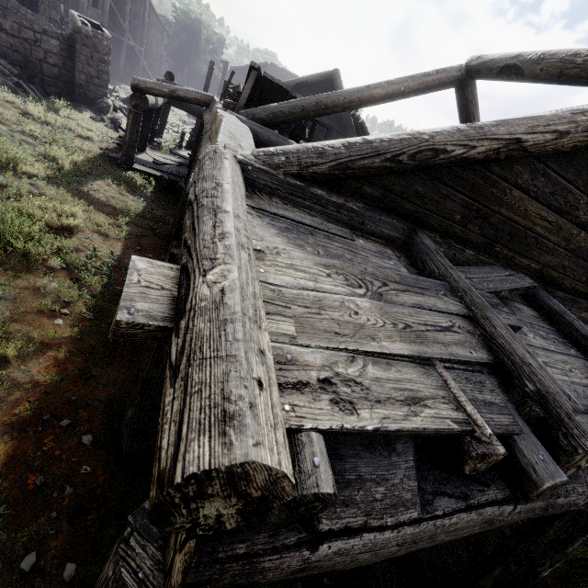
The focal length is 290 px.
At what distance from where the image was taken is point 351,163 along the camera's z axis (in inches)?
105

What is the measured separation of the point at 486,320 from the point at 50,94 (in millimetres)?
18588

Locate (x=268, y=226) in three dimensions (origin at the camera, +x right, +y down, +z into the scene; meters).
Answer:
(-0.19, -0.51, 2.20)

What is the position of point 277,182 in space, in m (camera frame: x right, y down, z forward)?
(-0.15, -0.97, 2.56)

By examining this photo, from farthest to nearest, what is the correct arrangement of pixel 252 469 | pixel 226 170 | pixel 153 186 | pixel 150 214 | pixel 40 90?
pixel 40 90 → pixel 153 186 → pixel 150 214 → pixel 226 170 → pixel 252 469

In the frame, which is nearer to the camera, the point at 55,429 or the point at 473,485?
the point at 473,485

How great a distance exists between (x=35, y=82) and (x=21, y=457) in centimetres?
1646

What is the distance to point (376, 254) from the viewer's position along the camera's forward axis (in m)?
2.76

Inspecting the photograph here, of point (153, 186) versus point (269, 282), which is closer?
point (269, 282)

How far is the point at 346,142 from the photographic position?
2670 mm

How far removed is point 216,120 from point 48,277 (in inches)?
144

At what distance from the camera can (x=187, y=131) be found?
2338cm

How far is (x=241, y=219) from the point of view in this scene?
1798 millimetres

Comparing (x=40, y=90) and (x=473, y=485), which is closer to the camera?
(x=473, y=485)

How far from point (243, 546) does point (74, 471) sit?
325cm

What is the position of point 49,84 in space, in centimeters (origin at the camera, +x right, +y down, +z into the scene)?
(-1080, -926, 1297)

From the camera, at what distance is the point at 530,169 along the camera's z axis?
317cm

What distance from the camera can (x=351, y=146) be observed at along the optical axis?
8.66 feet

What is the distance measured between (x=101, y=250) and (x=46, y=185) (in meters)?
2.71

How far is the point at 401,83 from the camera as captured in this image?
646 centimetres

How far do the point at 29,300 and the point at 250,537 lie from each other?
192 inches

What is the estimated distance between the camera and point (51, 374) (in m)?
3.72

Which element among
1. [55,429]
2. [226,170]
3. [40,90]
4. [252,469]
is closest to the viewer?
[252,469]
